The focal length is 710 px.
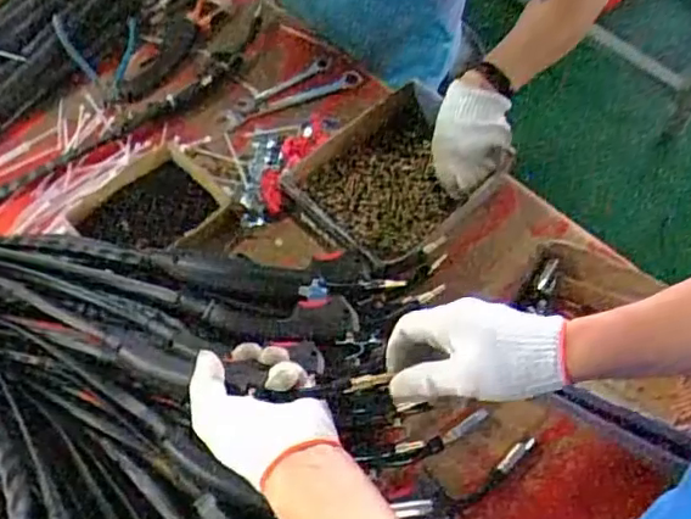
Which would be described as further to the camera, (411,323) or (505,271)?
(505,271)

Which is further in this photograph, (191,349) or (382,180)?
(382,180)

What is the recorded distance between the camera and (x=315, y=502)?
0.498m

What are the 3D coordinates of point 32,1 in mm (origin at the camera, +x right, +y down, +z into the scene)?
(-444, -365, 1008)

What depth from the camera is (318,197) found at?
91.2cm

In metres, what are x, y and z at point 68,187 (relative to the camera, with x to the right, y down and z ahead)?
(-0.362, -0.095, 0.929)

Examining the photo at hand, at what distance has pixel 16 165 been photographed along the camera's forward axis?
0.961 metres

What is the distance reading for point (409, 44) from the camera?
1138 mm

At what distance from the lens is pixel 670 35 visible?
3.203 ft

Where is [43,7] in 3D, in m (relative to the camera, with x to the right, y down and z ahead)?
(-0.430, -0.357, 1.011)

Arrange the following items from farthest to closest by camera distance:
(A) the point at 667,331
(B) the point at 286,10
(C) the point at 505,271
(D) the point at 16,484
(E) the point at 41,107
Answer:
1. (B) the point at 286,10
2. (E) the point at 41,107
3. (C) the point at 505,271
4. (D) the point at 16,484
5. (A) the point at 667,331

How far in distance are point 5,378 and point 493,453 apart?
53.7 cm

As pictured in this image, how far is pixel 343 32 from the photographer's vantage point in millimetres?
1110

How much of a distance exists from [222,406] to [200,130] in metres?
0.537

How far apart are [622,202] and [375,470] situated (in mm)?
592

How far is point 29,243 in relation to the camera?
2.729 feet

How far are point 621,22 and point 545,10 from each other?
12.2cm

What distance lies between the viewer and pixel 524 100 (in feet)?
2.975

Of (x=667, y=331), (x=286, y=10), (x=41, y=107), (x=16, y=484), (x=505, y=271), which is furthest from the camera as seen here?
(x=286, y=10)

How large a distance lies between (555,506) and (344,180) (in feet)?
1.525

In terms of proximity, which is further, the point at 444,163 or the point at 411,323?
the point at 444,163

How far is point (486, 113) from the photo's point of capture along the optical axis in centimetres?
86.6

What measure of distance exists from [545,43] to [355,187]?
0.310 m
